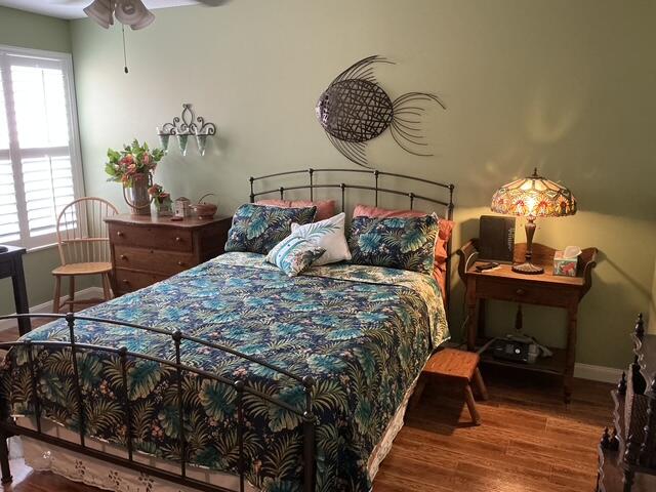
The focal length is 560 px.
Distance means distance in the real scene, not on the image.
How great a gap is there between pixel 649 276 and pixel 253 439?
8.49ft

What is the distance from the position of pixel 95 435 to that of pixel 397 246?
1900mm

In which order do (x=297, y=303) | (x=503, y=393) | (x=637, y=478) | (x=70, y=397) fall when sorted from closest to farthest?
(x=637, y=478)
(x=70, y=397)
(x=297, y=303)
(x=503, y=393)

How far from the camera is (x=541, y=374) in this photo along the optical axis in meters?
3.60

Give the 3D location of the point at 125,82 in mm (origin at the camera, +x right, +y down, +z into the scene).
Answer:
(-1662, -1342, 4625)

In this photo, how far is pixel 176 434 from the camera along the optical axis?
208 cm

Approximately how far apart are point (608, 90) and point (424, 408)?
2.09 metres

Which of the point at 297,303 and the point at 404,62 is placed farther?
the point at 404,62

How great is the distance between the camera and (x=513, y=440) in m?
2.87

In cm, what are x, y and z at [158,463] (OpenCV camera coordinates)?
(-66, 85, 219)

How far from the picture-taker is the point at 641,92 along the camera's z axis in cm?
315

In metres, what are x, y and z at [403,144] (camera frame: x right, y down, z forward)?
(0.50, -0.68, 3.77)

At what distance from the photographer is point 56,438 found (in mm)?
2371

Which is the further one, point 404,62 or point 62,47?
point 62,47

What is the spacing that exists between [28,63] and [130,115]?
835 millimetres

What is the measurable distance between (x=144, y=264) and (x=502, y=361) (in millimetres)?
2647

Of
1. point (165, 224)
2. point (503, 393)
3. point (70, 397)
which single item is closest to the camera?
point (70, 397)

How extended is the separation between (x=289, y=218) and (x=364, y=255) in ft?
2.01

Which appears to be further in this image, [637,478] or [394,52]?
[394,52]

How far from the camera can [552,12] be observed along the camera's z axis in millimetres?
3258

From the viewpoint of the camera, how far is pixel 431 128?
12.0 feet

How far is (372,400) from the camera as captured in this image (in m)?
2.23

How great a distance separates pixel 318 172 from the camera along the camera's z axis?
4070 mm
